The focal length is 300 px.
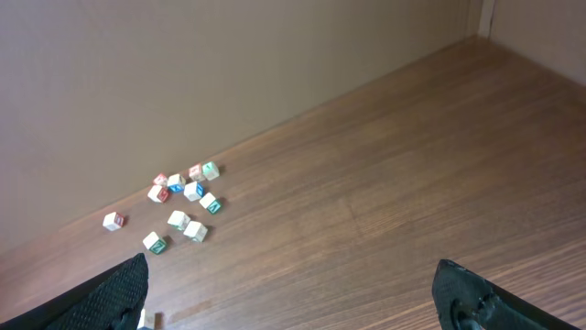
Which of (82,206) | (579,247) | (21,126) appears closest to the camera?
(579,247)

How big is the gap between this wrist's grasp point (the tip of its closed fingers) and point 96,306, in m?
0.05

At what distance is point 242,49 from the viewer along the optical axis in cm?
63.6

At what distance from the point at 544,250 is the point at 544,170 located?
143mm

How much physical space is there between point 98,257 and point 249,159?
0.42 m

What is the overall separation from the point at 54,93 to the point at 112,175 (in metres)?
0.24

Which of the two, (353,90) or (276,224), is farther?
(353,90)

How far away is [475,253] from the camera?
435 millimetres

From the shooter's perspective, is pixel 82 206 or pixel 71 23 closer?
pixel 71 23

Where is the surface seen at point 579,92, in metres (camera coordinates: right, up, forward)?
(0.540, 0.134, 0.550)

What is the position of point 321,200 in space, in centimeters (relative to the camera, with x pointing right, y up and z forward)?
(6.3, -7.1, 58.8)

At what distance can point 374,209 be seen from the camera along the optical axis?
53.7 cm

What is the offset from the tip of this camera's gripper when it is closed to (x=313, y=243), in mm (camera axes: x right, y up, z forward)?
(42, -107, 438)

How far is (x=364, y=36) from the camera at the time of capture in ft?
2.26

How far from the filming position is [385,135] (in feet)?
2.10

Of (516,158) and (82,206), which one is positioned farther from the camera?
(82,206)

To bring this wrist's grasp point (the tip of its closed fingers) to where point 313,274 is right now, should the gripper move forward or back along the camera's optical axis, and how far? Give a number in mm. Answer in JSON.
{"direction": "forward", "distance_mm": 400}

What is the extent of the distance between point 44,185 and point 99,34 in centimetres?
43.4

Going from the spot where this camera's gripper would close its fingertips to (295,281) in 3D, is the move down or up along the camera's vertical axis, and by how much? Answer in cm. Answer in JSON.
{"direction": "down", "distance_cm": 16.3}

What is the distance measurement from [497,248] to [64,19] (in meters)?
0.80

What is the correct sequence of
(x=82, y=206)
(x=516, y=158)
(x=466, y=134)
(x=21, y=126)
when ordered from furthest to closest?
(x=82, y=206) > (x=21, y=126) > (x=466, y=134) > (x=516, y=158)

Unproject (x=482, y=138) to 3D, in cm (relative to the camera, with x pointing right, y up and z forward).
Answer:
(36.3, 4.7, 55.4)

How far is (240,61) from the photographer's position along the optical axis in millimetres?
654

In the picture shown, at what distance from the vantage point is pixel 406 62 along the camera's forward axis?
0.77 metres

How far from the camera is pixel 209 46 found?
2.012 ft

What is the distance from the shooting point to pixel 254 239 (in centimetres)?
57.9

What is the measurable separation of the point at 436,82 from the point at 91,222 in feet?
3.09
